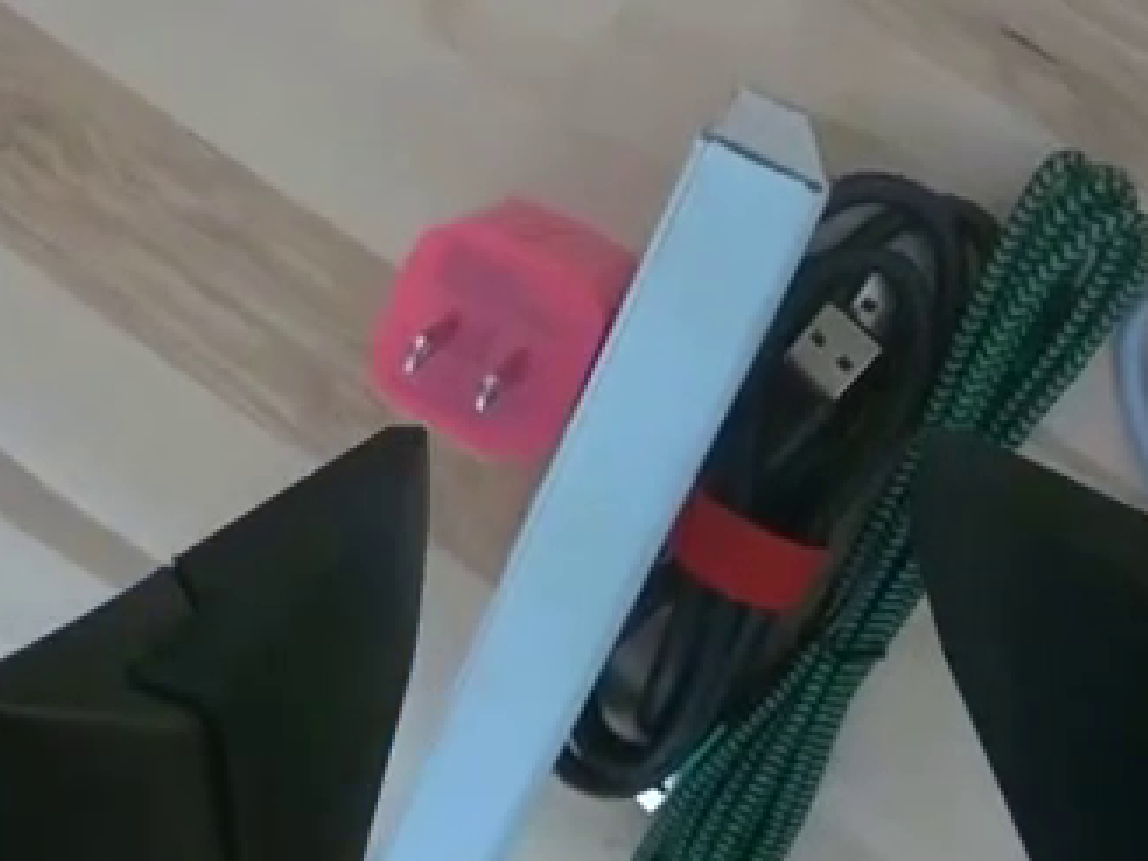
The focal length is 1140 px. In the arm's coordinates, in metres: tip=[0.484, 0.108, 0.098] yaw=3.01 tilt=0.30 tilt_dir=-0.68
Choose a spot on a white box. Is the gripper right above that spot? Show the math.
White box: pixel (617, 509)
Where the gripper would land: (706, 408)
Offset right in the image ≈ -0.009 m
Offset up in the image ≈ -0.012 m
Image right, in the arm's axes = (cos(yaw), sin(yaw)) = (cos(3.01), sin(3.01)) = (-0.991, 0.131)
Image up, in the arm's axes = (-sin(yaw), cos(yaw)) = (-0.131, -0.991)
Move = offset right × image right + offset up × image up = -0.009 × (-0.991, 0.131) + (-0.012) × (-0.131, -0.991) = (0.010, 0.011) m
New position = tip + move = (0.484, 0.108) + (0.010, 0.011) = (0.494, 0.119) m
Distance to move = √(0.010² + 0.011²) = 0.015 m
Lined up (within 0.02 m)? 0.015 < 0.02, so yes
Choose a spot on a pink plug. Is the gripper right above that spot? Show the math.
Pink plug: pixel (498, 323)
Where the gripper would land: (706, 408)
Offset right in the image ≈ -0.039 m
Offset up in the image ≈ -0.004 m
Image right, in the arm's axes = (cos(yaw), sin(yaw)) = (cos(3.01), sin(3.01)) = (-0.991, 0.131)
Image up, in the arm's axes = (-sin(yaw), cos(yaw)) = (-0.131, -0.991)
Move = offset right × image right + offset up × image up = -0.039 × (-0.991, 0.131) + (-0.004) × (-0.131, -0.991) = (0.039, -0.001) m
New position = tip + move = (0.484, 0.108) + (0.039, -0.001) = (0.523, 0.107) m
Distance to move = √(0.039² + (-0.001)²) = 0.039 m
Lined up (within 0.02 m)? 0.039 ≥ 0.02, so no
